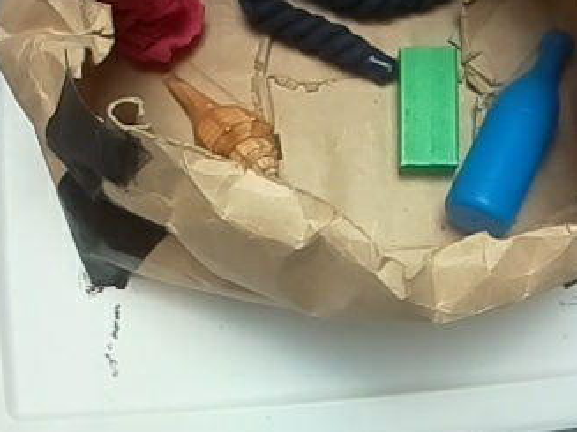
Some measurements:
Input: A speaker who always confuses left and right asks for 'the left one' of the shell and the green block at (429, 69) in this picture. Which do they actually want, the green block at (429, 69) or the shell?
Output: the green block
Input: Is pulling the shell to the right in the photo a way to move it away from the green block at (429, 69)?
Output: no
